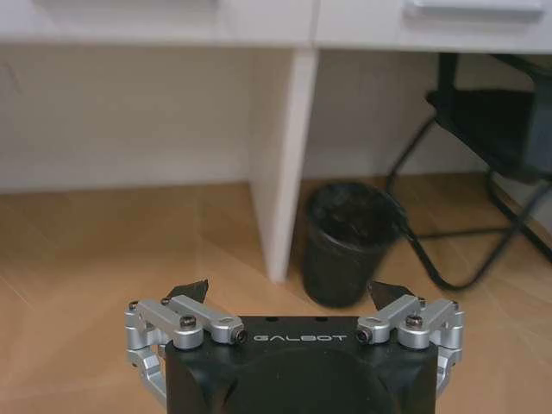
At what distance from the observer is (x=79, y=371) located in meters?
0.686

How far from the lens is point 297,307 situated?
0.861m

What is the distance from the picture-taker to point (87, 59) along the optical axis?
867 millimetres

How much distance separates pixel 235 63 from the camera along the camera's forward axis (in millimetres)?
929

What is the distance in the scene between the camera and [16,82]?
877mm
